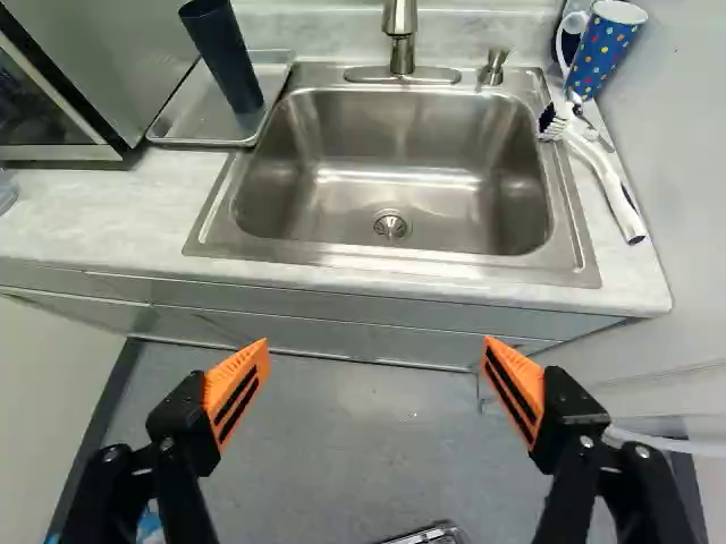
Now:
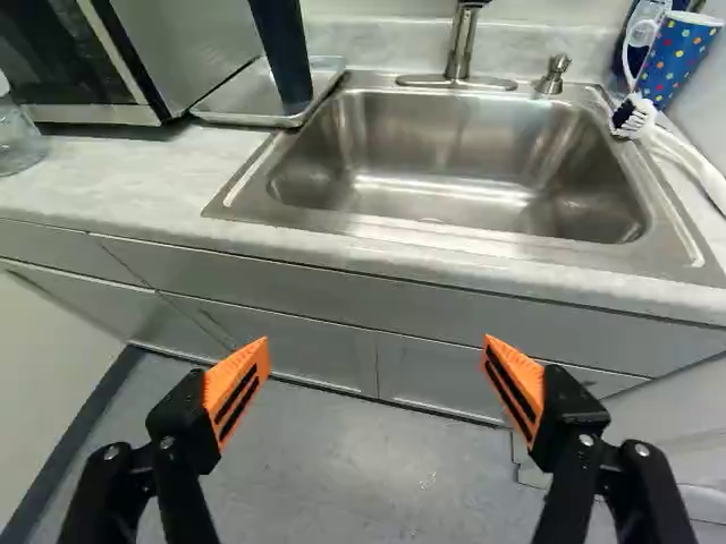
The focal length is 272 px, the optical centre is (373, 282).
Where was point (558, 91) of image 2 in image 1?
[499, 82]
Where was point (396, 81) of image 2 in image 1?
[344, 76]
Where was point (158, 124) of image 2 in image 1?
[119, 158]
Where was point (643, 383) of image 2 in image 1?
[558, 344]
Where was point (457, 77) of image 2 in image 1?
[403, 72]
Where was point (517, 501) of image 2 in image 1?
[483, 428]
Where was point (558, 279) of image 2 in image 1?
[470, 291]
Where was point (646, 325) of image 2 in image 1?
[541, 315]
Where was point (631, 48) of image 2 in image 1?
[565, 36]
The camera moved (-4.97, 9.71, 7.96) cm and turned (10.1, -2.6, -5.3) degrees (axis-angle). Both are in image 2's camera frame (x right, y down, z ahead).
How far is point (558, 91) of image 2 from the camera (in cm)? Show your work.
In image 1: (499, 82)
Lens distortion: small
With the camera's turn undone = (499, 82) rotated by (-10.1, 2.6, 5.3) degrees = (515, 156)
Shift in y = 156 − 91 = 65 px
Pixels from centre = 156 − 282 = -126 px
Depth = (focal length × move down − pixels from centre × move ahead) / shift = (272 × 9.71 − (-126) × 7.96) / 65 = (2641.12 − (-1002.96)) / 65 = 3644.08 / 65 = 56.1 cm
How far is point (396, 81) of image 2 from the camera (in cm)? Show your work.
In image 1: (344, 76)
Lens distortion: small
With the camera's turn undone = (344, 76) rotated by (-10.1, 2.6, 5.3) degrees = (374, 142)
Shift in y = 142 − 81 = 61 px
Pixels from centre = 142 − 282 = -140 px
Depth = (focal length × move down − pixels from centre × move ahead) / shift = (272 × 9.71 − (-140) × 7.96) / 61 = (2641.12 − (-1114.4)) / 61 = 3755.52 / 61 = 61.6 cm
